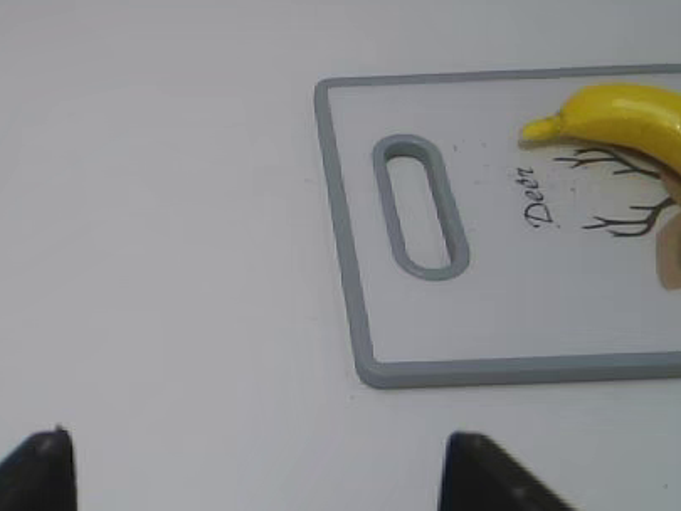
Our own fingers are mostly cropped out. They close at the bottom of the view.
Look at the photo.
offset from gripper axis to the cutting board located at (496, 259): Right: 12.8 cm, then down: 6.9 cm.
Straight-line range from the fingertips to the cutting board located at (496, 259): 33.7 cm.
